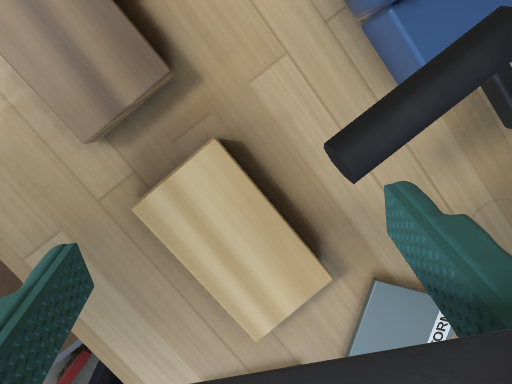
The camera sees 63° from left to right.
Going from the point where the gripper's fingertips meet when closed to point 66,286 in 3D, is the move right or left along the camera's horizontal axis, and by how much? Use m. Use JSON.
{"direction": "left", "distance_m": 0.055}

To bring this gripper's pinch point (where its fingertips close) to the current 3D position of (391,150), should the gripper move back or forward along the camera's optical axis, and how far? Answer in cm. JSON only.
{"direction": "forward", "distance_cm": 3.0}

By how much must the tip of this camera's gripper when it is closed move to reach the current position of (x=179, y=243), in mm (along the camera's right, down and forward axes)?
(-55, 26, 189)

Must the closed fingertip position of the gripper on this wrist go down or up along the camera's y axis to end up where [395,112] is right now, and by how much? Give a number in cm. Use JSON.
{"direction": "up", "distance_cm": 5.1}

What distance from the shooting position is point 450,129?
1.285 ft

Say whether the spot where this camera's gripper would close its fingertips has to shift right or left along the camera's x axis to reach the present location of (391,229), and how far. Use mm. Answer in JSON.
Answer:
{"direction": "right", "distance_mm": 56}

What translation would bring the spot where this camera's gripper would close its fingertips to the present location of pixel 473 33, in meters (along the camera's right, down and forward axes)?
(0.104, -0.086, 0.031)

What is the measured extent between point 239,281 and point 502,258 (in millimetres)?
273

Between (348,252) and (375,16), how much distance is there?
0.211m

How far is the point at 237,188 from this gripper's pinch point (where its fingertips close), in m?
0.188

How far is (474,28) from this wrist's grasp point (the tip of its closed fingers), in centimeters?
14.2

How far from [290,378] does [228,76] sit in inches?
12.82

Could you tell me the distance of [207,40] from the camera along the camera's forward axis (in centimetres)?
35.2

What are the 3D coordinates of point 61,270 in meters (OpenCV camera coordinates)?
(-0.064, 0.026, 0.136)

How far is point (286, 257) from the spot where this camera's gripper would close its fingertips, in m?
0.209

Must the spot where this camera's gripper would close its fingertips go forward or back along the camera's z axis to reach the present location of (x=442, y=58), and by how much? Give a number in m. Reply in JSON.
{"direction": "forward", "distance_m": 0.031}

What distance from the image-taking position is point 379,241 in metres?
0.403

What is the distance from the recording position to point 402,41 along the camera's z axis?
0.318 metres

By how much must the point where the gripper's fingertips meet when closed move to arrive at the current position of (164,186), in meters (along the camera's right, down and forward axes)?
(-0.065, -0.021, 0.179)

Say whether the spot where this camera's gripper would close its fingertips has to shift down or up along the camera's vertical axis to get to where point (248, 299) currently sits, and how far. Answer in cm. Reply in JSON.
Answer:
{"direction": "down", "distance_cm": 7.6}
